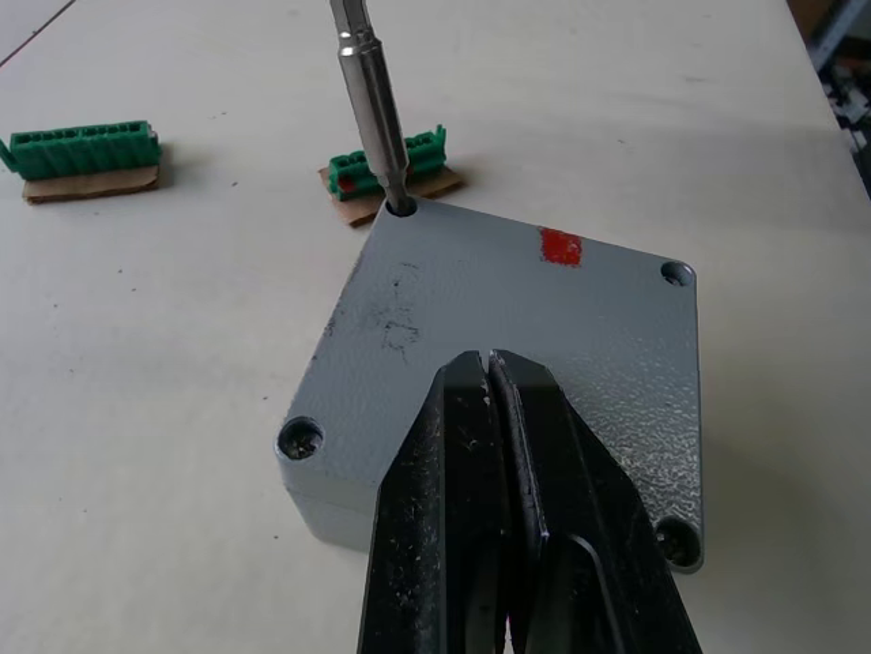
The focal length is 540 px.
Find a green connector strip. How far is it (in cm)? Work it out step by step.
Location: (91, 149)
Edge pixels: (77, 126), (82, 174)
Apparent size = √((82 - 77)² + (174 - 126)²) = 48 px
Real size ≈ 1.6 cm
Depth = focal length × real size / apparent size = 540 × 1.6 / 48 = 18.0 cm
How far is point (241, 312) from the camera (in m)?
0.174
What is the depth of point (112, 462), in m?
0.143
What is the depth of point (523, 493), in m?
0.064
